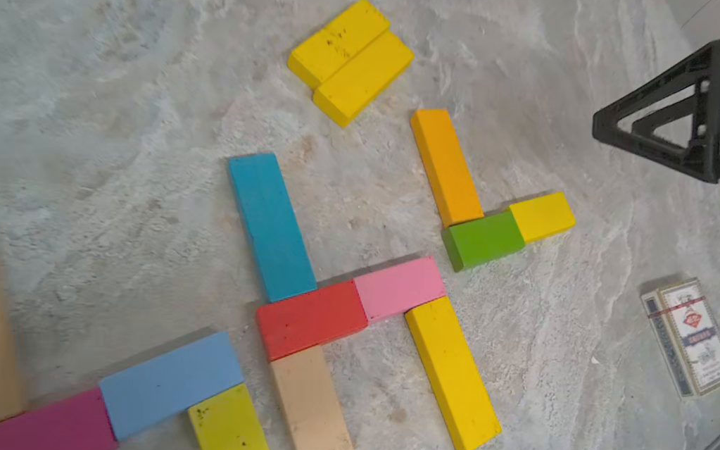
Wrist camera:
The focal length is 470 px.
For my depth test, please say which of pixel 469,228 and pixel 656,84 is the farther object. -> pixel 469,228
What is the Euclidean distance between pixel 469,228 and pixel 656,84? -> 15.5 centimeters
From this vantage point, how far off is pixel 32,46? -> 32.4 centimeters
